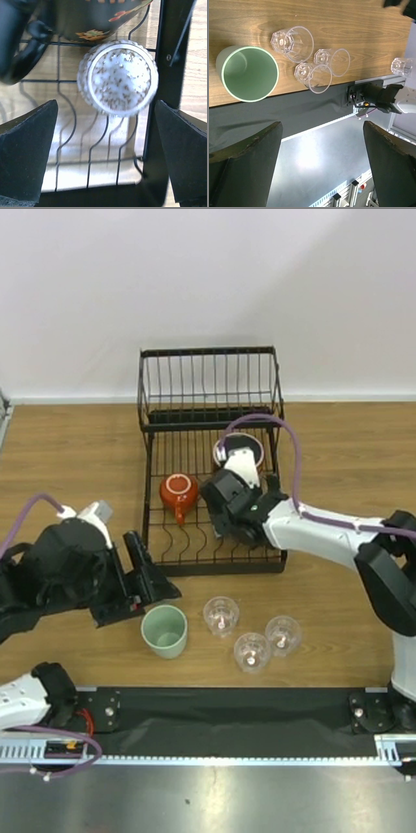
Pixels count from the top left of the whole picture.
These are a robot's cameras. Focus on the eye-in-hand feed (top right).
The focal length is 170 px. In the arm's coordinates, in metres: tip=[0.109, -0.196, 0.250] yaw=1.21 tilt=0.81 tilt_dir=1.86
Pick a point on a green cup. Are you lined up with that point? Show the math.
Green cup: at (249, 73)
Going straight down, the gripper lands at: (240, 72)
Gap right in the image ≈ 0.011 m
Gap up in the image ≈ -0.002 m
Image right, in the arm's axes = (cos(yaw), sin(yaw)) = (cos(1.21), sin(1.21)) = (0.353, 0.936)
Image up, in the arm's axes = (-sin(yaw), cos(yaw)) = (-0.936, 0.353)
Move = gap right × image right + gap up × image up = 0.011 × (0.353, 0.936) + (-0.002) × (-0.936, 0.353) = (0.006, 0.010) m
Target = tip + move = (0.109, -0.196) + (0.006, 0.010) = (0.115, -0.186) m
Length of the move = √(0.006² + 0.010²) = 0.012 m
Lined up (within 0.02 m)? 0.012 < 0.02, so yes
